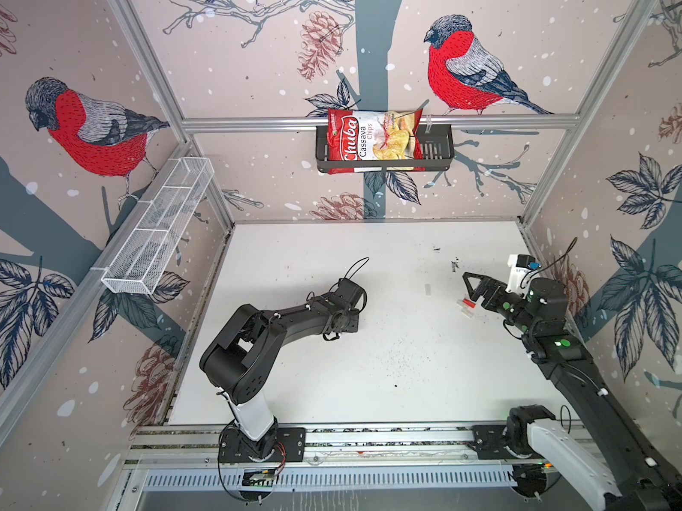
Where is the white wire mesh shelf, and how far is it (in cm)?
(155, 237), 77.0 cm
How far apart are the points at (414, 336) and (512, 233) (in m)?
0.603
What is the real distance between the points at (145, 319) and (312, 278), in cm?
47.8
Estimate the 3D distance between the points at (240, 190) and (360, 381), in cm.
80.2
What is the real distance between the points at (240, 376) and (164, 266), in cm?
39.6
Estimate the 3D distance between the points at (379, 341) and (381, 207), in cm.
53.8
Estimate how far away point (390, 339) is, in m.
0.924
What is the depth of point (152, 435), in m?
0.775
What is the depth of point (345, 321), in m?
0.735
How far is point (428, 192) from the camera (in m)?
1.191
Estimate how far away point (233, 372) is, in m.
0.473
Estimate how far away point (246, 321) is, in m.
0.502
